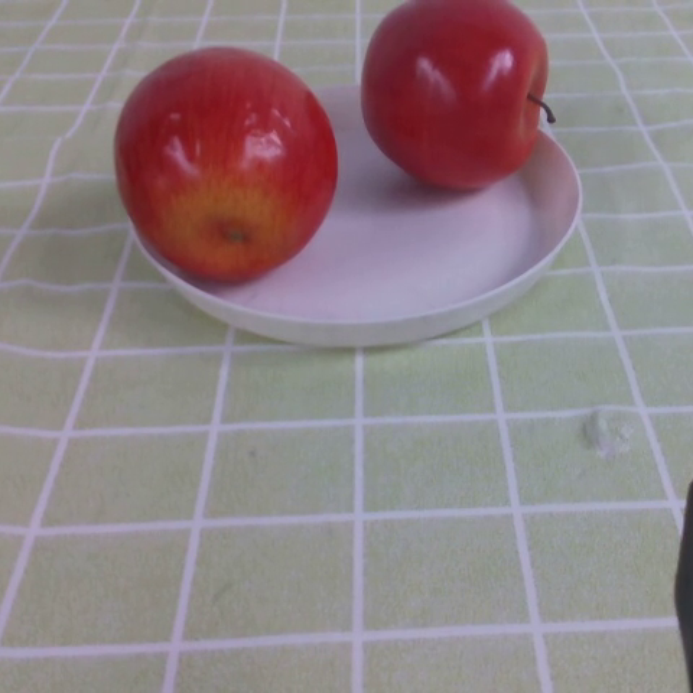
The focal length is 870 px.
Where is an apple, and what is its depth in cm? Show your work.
Location: (227, 147)
Edges: (161, 65), (290, 258)
Apparent size = √((290 - 161)² + (258 - 65)²) = 232 px
Actual size ≈ 8.1 cm
Distance from the camera = focal length · actual size / apparent size = 870 · 8.1 / 232 = 30.4 cm
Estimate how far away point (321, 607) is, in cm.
24.8
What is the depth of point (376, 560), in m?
0.259
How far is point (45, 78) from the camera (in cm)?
49.8
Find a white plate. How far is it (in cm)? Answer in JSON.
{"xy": [406, 263], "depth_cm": 36.1}
